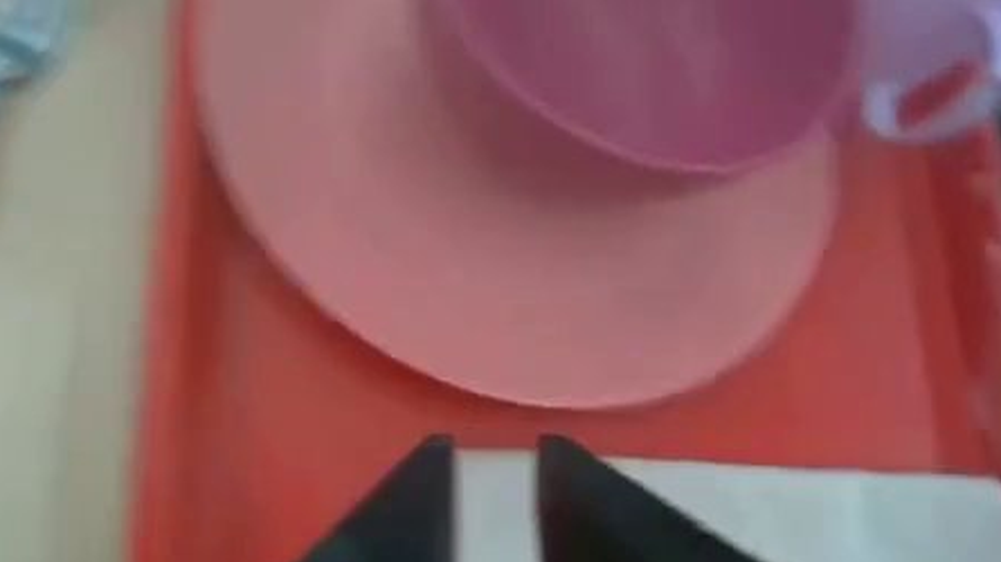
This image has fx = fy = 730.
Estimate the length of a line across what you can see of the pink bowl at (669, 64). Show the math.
Physical size ≈ 13.1 cm
Edge pixels: (437, 69), (853, 69)
Size in pixels = 853 - 437 = 416 px
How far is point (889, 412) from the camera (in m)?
0.296
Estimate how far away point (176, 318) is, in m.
0.212
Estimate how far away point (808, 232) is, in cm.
29.0
